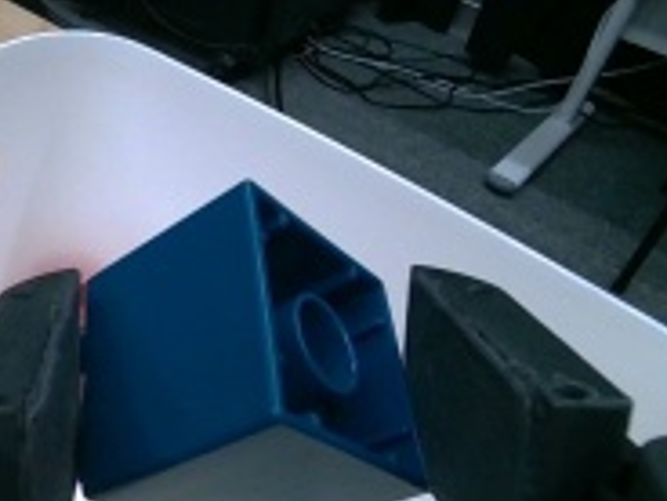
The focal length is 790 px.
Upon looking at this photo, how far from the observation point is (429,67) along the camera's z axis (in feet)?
7.19

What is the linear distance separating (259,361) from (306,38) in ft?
6.79

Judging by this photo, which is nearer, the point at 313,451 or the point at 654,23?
the point at 313,451

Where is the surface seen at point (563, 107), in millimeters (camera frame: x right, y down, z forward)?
(539, -343, 2047)

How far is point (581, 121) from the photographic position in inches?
84.53

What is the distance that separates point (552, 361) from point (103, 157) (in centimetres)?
25.8

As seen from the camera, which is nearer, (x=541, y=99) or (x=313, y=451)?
(x=313, y=451)

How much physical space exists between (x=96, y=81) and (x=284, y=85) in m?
1.71

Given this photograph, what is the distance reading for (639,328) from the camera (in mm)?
238

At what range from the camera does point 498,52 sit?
7.253ft

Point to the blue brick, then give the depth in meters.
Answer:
(237, 357), 0.085 meters

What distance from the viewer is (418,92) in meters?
2.10

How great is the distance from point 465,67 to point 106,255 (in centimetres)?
201.5

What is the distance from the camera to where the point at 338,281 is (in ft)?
0.37

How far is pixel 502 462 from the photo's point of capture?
0.08 m

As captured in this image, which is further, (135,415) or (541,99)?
(541,99)

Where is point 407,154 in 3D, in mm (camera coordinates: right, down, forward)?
(159, -217, 1863)

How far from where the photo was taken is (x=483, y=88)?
2.16 m
